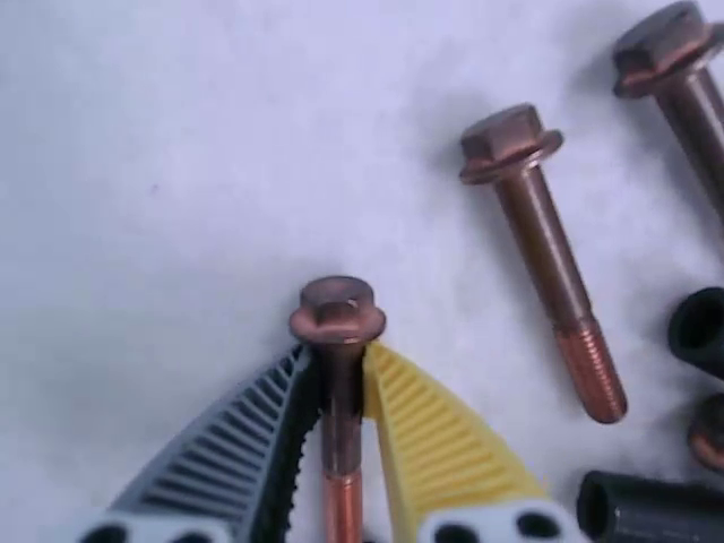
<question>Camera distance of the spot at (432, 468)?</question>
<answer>around 9 cm</answer>
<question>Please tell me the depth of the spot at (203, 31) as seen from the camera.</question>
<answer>around 10 cm</answer>
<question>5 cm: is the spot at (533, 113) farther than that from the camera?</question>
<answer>yes</answer>
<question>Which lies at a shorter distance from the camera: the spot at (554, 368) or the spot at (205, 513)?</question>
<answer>the spot at (205, 513)</answer>
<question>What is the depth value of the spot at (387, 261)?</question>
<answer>around 12 cm</answer>
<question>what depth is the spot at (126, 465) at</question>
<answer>around 13 cm</answer>
